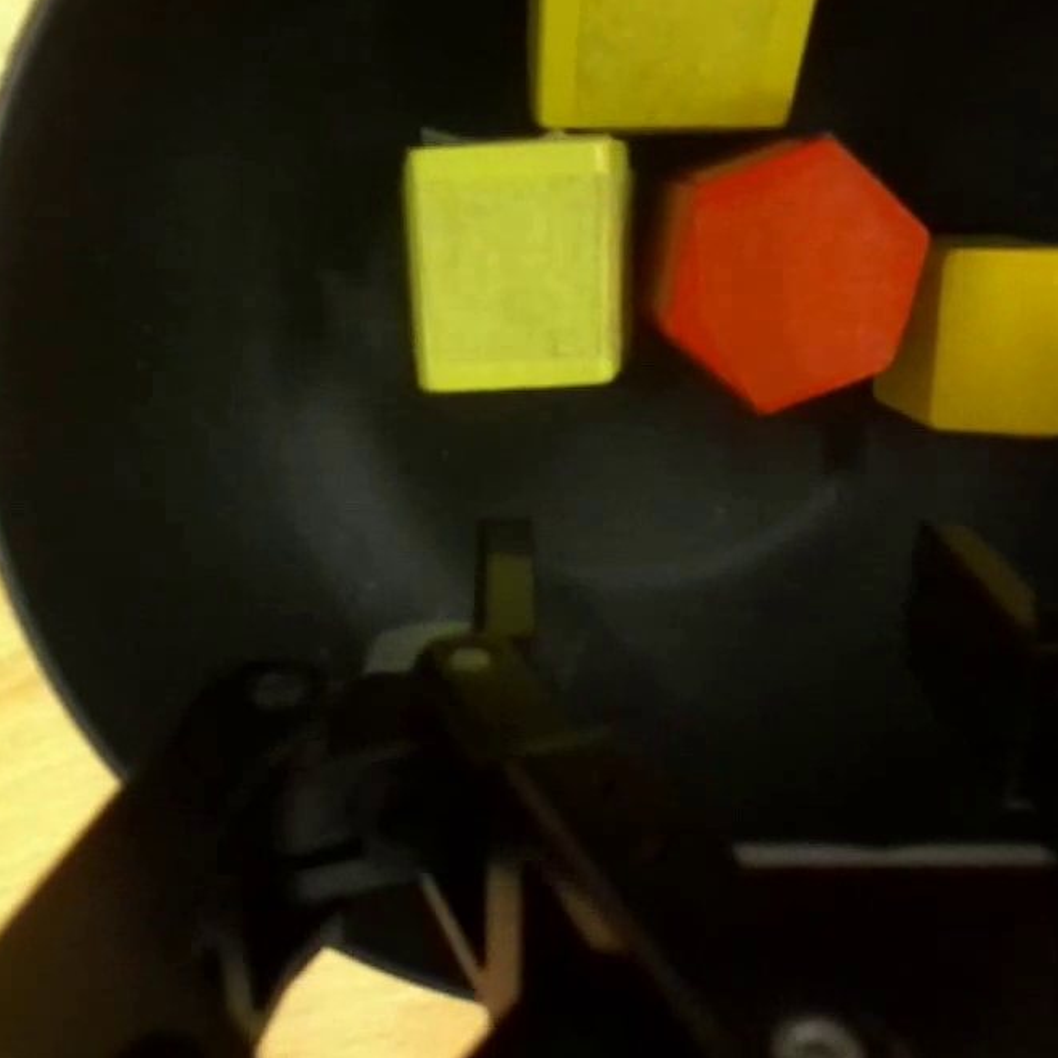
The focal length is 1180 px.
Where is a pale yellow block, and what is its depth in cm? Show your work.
Location: (518, 270)
Endpoints: (514, 141), (528, 389)
Size in pixels = sqrt((528 - 514)^2 + (389 - 141)^2) = 248 px
Physical size: about 3.5 cm
Depth = focal length * physical size / size in pixels = 1180 * 3.5 / 248 = 16.7 cm
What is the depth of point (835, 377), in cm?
17.5
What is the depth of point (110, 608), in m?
0.162
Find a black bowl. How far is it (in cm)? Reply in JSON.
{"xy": [140, 312], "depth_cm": 16.5}
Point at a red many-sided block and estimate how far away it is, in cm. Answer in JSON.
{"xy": [791, 278], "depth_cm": 16.9}
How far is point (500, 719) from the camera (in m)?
0.109
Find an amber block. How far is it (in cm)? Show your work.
Location: (1008, 341)
Endpoints: (972, 435), (993, 243)
Size in pixels = sqrt((993 - 972)^2 + (435 - 243)^2) = 193 px
Physical size: about 2.8 cm
Depth = focal length * physical size / size in pixels = 1180 * 2.8 / 193 = 17.1 cm
